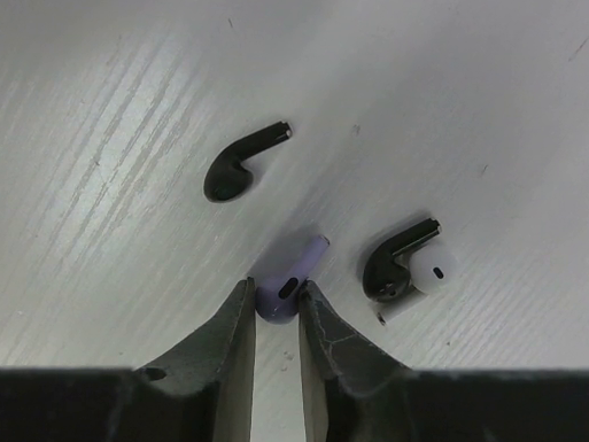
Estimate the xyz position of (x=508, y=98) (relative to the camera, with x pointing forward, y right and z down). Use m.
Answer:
(0.140, 0.066, -0.038)

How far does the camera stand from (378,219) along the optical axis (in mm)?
147

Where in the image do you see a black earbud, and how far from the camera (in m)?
(226, 175), 0.132 m

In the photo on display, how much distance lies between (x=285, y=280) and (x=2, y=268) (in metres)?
0.093

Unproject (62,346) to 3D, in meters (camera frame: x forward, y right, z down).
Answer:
(0.152, -0.081, 0.044)

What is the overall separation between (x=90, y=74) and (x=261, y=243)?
0.073 meters

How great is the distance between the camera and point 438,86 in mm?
138

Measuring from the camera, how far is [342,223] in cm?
14.7

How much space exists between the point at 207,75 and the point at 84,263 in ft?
0.239

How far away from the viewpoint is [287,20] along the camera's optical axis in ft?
0.432

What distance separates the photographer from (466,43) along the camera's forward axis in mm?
136

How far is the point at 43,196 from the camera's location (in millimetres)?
139

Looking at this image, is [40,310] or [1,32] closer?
[1,32]

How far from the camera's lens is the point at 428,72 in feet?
0.450

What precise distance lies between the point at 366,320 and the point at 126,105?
4.13 inches

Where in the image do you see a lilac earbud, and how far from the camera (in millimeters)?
(293, 277), 146 millimeters

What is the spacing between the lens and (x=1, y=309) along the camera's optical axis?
0.147 meters
